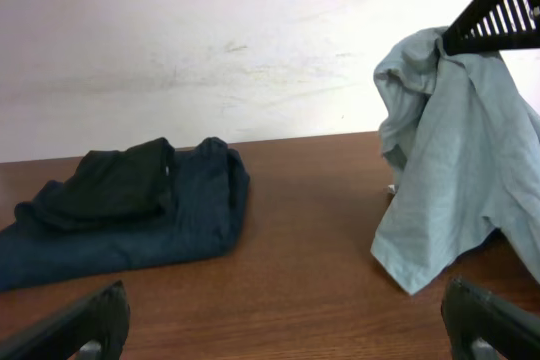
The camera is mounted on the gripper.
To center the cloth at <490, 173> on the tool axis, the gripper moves 158 mm right and 34 mm down.
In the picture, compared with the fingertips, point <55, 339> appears lower.
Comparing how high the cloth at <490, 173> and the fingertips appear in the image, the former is higher.
